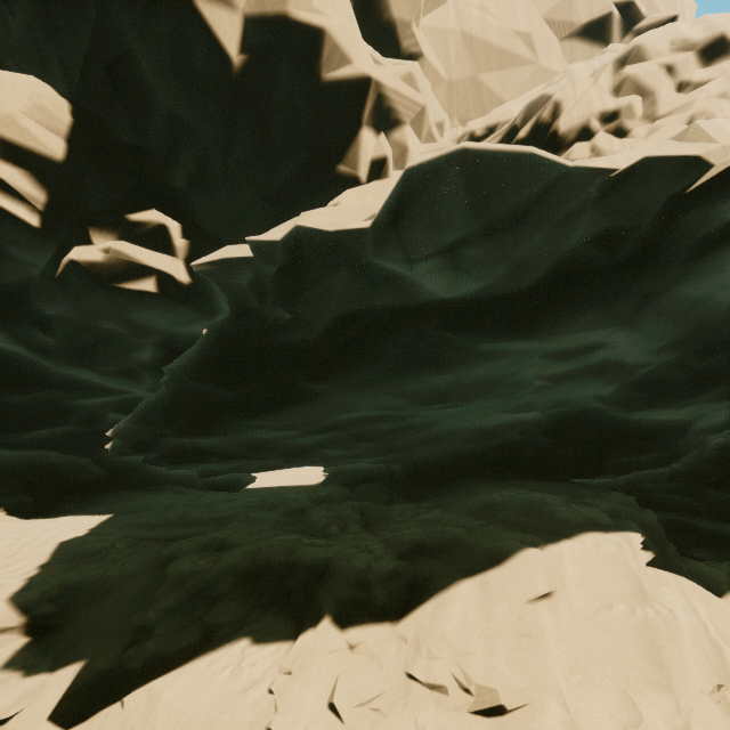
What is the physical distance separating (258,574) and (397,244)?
703 centimetres

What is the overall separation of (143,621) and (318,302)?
6.00 m

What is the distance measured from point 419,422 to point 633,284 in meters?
5.45

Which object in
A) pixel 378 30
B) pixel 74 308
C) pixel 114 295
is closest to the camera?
pixel 114 295

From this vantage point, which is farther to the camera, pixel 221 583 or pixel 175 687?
pixel 221 583

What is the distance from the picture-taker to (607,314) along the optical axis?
5.48 metres

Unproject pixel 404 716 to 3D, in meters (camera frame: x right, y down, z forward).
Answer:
(0.47, 4.23, 4.39)

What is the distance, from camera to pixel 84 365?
12.1 metres

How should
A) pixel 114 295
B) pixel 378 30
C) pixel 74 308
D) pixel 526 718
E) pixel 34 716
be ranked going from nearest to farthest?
pixel 526 718 → pixel 34 716 → pixel 114 295 → pixel 74 308 → pixel 378 30

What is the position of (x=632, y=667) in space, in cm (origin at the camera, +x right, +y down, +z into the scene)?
(335, 379, 457)

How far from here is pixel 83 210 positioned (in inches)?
376

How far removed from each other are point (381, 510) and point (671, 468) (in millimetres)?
11061

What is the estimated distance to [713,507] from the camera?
46.7 feet

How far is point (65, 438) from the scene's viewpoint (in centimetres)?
1558

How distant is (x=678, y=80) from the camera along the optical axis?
791cm

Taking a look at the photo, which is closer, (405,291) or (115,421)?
(405,291)

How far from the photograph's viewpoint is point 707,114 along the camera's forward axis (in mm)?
6883

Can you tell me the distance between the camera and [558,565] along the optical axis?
6.05 metres

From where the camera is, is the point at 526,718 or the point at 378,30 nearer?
the point at 526,718

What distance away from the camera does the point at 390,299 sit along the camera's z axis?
16.6 feet

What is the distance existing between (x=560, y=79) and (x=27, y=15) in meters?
13.4

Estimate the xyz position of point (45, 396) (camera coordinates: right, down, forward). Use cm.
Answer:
(-1231, 121, 1405)

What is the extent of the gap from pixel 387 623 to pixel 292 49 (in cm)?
1189
